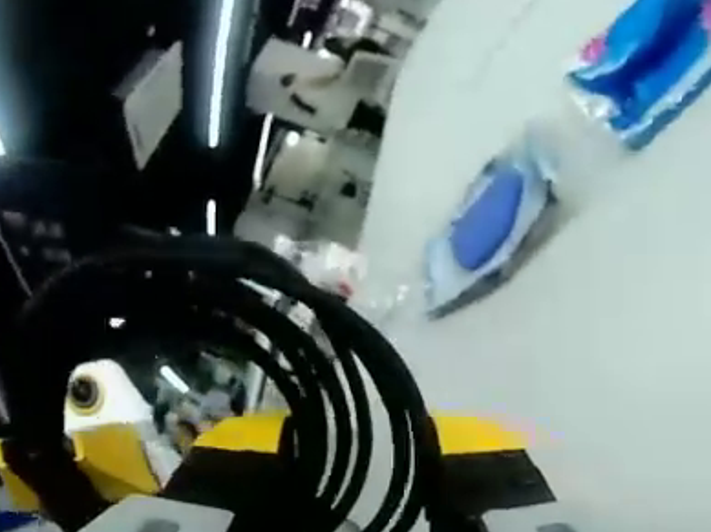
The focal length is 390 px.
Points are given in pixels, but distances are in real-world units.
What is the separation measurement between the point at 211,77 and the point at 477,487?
4.626 metres

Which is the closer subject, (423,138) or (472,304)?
(472,304)

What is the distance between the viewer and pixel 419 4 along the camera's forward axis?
7.366 feet

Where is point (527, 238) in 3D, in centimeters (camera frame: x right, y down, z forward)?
(13.3, -1.9, 27.8)

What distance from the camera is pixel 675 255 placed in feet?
0.469

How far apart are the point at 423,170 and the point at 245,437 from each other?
0.556 metres

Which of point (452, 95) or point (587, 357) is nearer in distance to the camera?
point (587, 357)

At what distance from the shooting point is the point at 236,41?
156.67 inches

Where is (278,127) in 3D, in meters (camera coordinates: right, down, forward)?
(-1.050, -1.884, 4.955)

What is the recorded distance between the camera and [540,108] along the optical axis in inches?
11.94

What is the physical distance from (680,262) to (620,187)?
7.1cm

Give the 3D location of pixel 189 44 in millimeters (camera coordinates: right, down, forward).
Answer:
(-1619, -2106, 3034)

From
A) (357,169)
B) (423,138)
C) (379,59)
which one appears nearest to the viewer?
(423,138)

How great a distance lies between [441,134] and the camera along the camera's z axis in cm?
55.9

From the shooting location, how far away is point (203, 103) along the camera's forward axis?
400.3 cm

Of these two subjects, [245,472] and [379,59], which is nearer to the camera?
[245,472]

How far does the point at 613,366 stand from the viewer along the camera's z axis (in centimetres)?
16.5

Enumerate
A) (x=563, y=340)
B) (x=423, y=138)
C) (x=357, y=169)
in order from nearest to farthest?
(x=563, y=340), (x=423, y=138), (x=357, y=169)

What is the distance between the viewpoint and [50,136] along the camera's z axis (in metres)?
1.935

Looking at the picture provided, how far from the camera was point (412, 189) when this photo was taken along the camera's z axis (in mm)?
628

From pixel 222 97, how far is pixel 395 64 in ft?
8.601

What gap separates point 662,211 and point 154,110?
3522 millimetres

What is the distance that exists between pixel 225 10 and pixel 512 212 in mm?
4129
